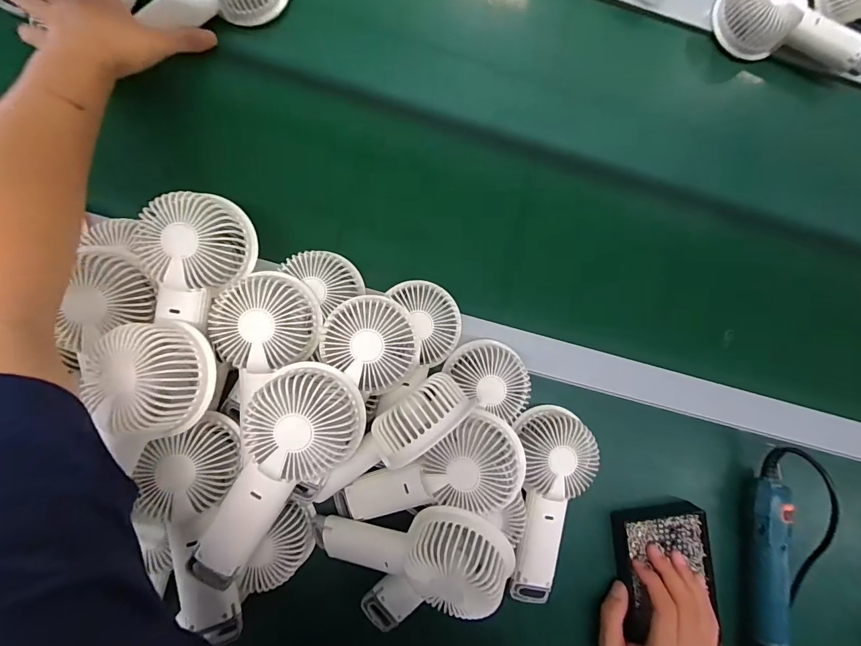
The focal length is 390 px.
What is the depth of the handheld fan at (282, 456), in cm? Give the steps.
Endpoints: (357, 388), (189, 565)
True size ≈ 18.6 cm
Size in the image = √((357 - 189)² + (565 - 388)²) = 244 px
Depth = focal length · true size / size in the image = 390 · 18.6 / 244 = 29.7 cm
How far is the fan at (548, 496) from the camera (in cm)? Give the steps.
Endpoints: (549, 405), (544, 603)
True size ≈ 19.5 cm
Size in the image = √((549 - 544)² + (603 - 405)²) = 198 px
Depth = focal length · true size / size in the image = 390 · 19.5 / 198 = 38.4 cm
